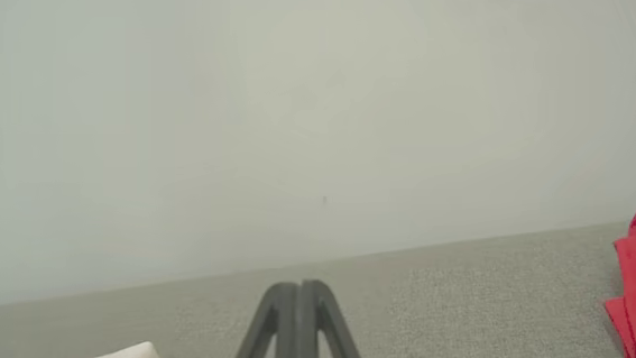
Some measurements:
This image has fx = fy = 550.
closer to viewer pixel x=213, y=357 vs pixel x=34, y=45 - pixel x=213, y=357
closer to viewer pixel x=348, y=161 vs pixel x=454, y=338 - pixel x=454, y=338
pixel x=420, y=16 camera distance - 20.3 inches
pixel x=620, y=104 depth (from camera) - 20.0 inches
